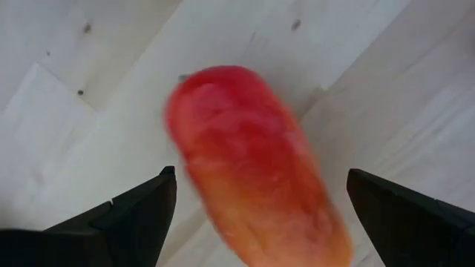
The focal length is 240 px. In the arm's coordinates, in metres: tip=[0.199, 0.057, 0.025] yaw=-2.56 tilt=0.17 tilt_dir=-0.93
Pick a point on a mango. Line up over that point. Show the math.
Mango: at (252, 163)
Spot straight below the gripper: (261, 177)
Error right in the picture ≈ -0.004 m
Error up in the picture ≈ 0.009 m
Picture right, in the arm's axes = (cos(yaw), sin(yaw)) = (cos(-2.56), sin(-2.56)) = (-0.836, -0.549)
Picture up, in the arm's axes = (-sin(yaw), cos(yaw)) = (0.549, -0.836)
Move = error right × picture right + error up × picture up = -0.004 × (-0.836, -0.549) + 0.009 × (0.549, -0.836) = (0.008, -0.005) m
Target = tip + move = (0.199, 0.057) + (0.008, -0.005) = (0.207, 0.052) m
Distance to move = √(0.008² + (-0.005)²) = 0.009 m
Lined up before the move (within 0.02 m)? 0.009 < 0.02, so yes
